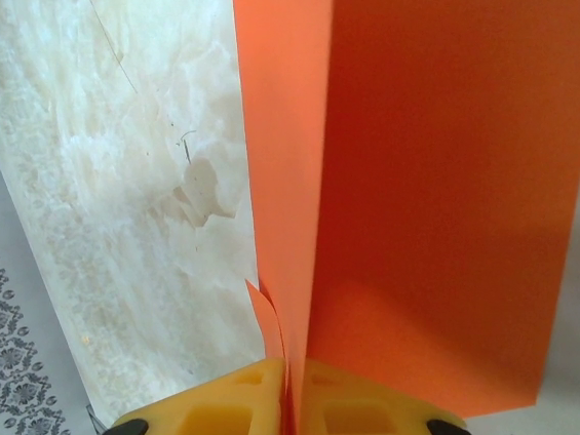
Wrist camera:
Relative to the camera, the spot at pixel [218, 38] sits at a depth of 13.1 centimeters.
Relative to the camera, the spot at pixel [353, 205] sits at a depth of 10.1 centimeters.
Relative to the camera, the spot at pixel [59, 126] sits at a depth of 28.5 centimeters.
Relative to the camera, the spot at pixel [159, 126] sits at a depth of 17.7 centimeters.
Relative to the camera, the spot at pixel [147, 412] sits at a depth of 6.5 centimeters.
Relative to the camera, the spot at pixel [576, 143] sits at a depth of 7.1 centimeters.
